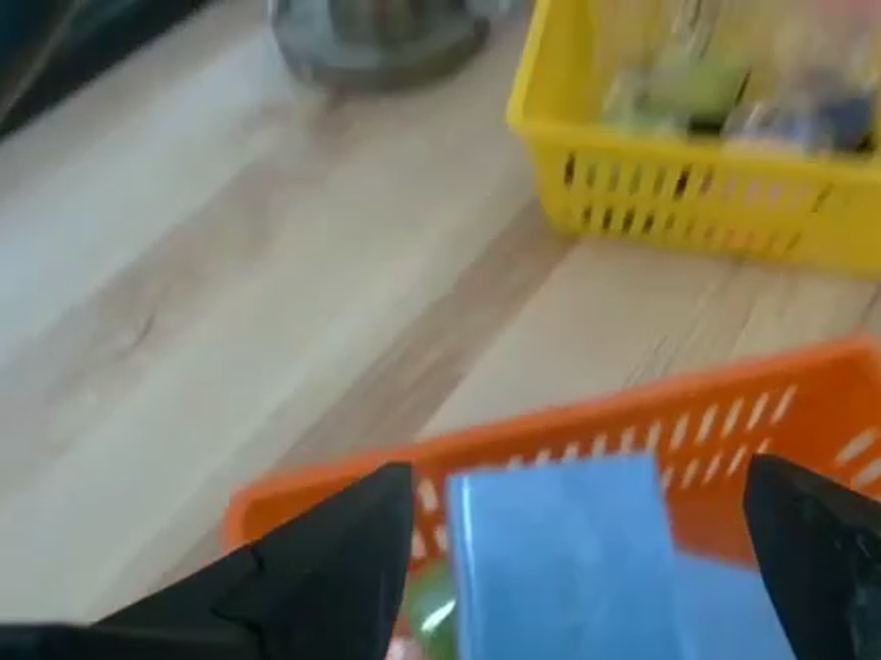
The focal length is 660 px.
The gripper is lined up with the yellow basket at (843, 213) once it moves 9 cm right and 3 cm up.
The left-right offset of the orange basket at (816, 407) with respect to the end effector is 6 cm right.
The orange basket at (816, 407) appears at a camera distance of 17 cm.
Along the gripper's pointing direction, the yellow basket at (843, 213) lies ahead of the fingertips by 11 cm.
